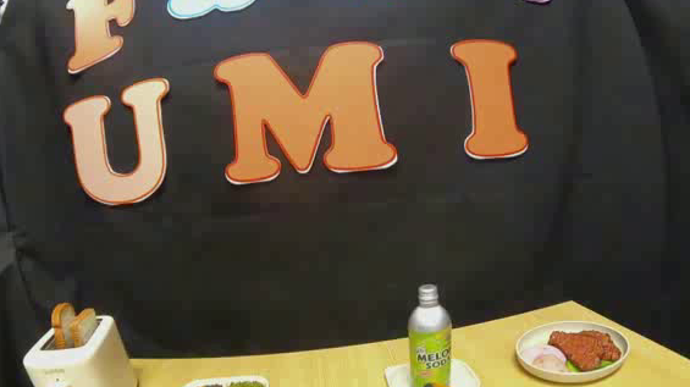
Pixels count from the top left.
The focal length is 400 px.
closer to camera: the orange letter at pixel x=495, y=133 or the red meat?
The red meat
